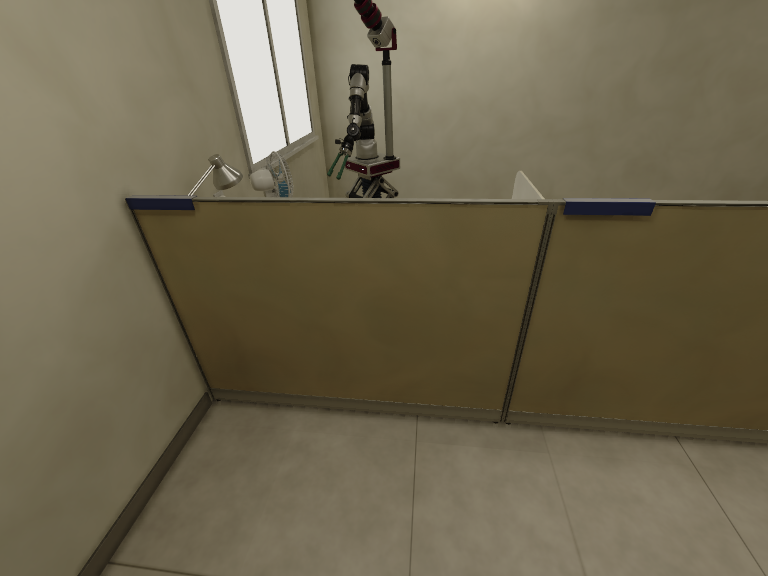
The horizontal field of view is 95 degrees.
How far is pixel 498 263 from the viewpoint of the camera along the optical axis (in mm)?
1260

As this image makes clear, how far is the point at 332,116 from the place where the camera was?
352.7 cm

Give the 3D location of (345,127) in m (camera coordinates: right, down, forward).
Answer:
(-0.393, -1.637, 3.567)

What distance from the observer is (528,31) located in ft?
9.785

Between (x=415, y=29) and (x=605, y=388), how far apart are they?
319.0cm

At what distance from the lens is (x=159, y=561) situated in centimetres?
128.0

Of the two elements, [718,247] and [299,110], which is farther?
[299,110]

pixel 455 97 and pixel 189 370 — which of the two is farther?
pixel 455 97

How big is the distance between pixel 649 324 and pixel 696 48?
3102 millimetres

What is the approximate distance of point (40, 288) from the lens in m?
1.032

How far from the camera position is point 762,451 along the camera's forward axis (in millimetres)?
1558

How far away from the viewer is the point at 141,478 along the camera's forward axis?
4.707 ft

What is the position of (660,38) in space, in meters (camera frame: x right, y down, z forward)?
(2.295, -2.071, 2.904)

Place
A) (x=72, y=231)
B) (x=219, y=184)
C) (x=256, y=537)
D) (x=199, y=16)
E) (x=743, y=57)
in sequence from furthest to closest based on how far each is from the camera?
(x=743, y=57)
(x=199, y=16)
(x=219, y=184)
(x=256, y=537)
(x=72, y=231)

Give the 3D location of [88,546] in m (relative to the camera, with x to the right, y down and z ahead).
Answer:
(-1.025, 0.897, 1.214)

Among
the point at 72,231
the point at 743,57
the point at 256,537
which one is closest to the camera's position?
the point at 72,231

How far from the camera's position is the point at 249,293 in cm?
147.1

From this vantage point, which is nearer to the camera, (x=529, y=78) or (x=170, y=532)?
(x=170, y=532)

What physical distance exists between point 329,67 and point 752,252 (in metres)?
3.388

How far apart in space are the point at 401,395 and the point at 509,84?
3.013 metres

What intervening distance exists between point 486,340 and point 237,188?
5.395 feet

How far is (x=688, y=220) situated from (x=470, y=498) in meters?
1.275

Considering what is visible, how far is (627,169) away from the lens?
3.463 m
